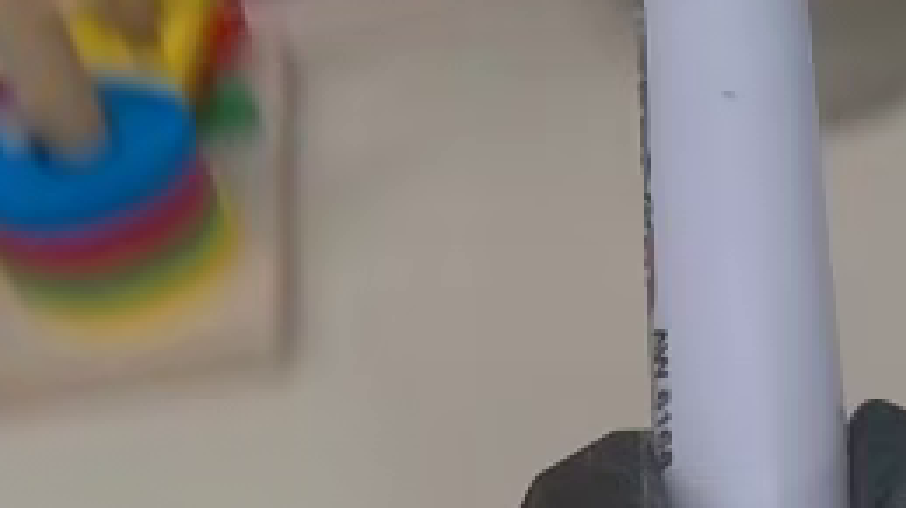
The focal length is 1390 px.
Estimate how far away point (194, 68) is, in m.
0.349
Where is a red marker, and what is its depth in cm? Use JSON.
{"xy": [750, 411], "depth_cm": 9.7}
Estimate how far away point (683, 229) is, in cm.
10.7
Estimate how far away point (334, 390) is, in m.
0.305
